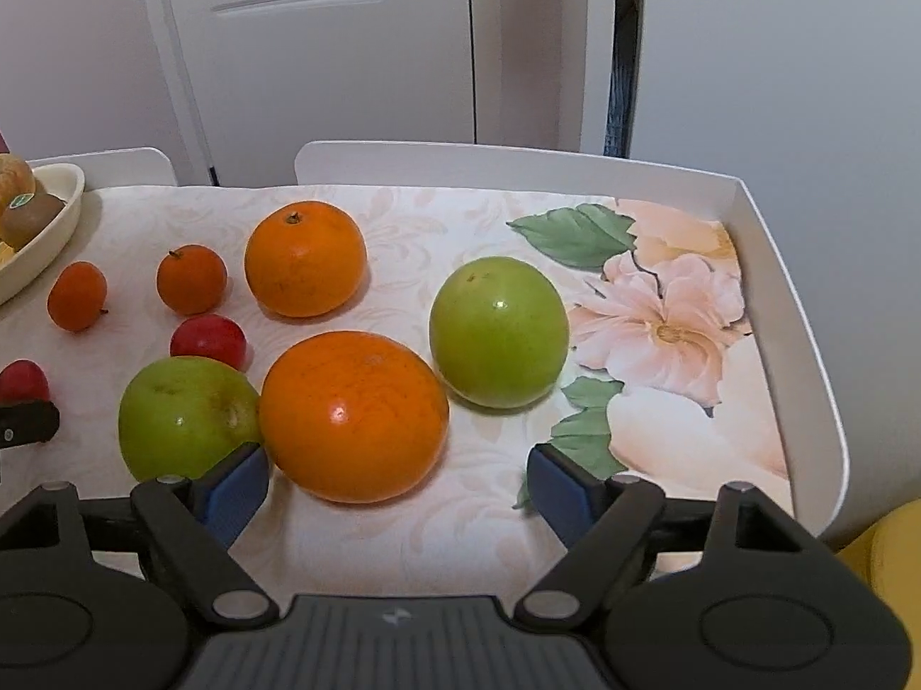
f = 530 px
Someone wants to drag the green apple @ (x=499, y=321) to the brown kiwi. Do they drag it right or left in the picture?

left

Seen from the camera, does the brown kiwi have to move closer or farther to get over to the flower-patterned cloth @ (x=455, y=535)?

closer

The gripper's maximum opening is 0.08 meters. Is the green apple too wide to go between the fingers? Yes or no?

no

